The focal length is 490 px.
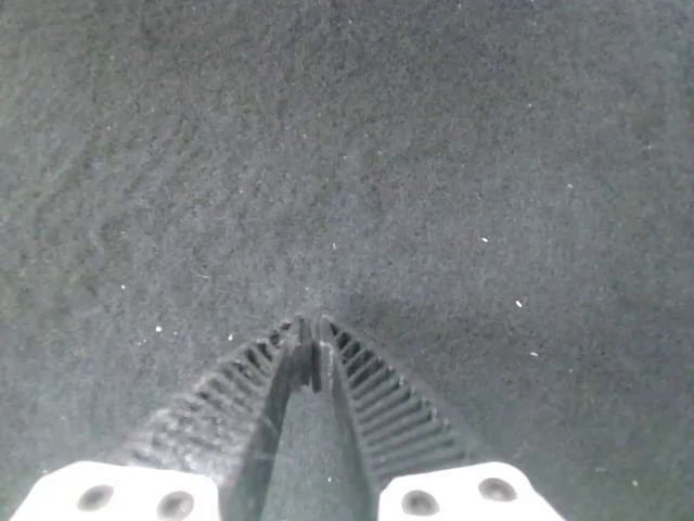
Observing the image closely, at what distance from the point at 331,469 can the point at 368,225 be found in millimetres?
68

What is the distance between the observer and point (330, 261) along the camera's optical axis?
143mm

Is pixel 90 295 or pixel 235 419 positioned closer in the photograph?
pixel 235 419

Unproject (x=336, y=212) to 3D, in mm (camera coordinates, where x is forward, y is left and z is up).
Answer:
(143, 1, 12)

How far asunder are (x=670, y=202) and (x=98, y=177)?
165 millimetres

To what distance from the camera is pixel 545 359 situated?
135 millimetres

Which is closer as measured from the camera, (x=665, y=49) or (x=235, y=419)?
(x=235, y=419)

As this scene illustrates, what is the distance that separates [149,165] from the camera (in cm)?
14.9

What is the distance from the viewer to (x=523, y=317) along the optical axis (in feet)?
0.449

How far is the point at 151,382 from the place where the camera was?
145 mm

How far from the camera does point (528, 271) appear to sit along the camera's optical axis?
0.452ft

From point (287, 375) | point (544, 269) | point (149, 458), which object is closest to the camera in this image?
point (149, 458)

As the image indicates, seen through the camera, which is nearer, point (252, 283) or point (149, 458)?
point (149, 458)

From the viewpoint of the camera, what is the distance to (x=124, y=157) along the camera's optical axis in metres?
0.150

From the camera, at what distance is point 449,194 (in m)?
0.141

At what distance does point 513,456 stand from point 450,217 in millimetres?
68

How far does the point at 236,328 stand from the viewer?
0.472 ft

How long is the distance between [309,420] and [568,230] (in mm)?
88

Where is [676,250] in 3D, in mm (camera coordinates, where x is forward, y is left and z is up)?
(135, -92, 1)

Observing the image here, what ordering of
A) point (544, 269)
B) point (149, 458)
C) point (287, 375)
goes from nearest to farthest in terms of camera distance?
1. point (149, 458)
2. point (287, 375)
3. point (544, 269)

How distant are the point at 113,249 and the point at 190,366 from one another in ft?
0.139

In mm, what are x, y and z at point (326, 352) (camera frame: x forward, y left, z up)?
(116, 3, -23)

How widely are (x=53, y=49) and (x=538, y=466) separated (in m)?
0.189
